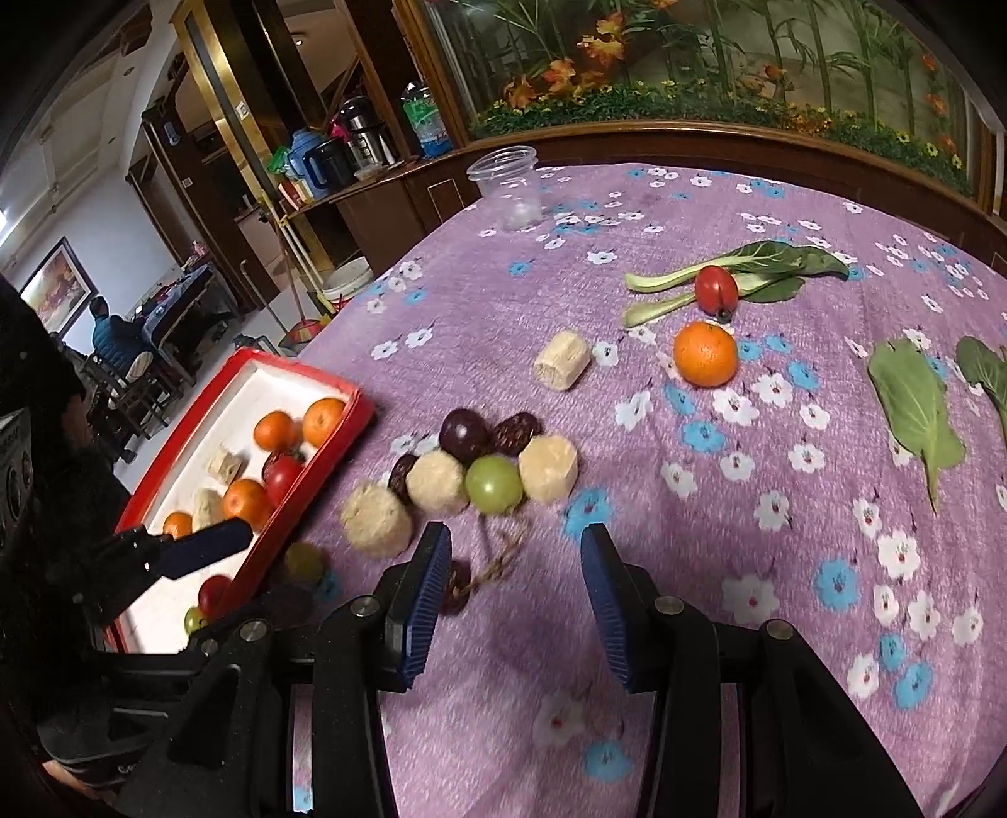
1. xyz of the green grape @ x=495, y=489 relative to the camera, in cm, axes x right, y up, z backward.
(-0.8, -2.5, -17.2)
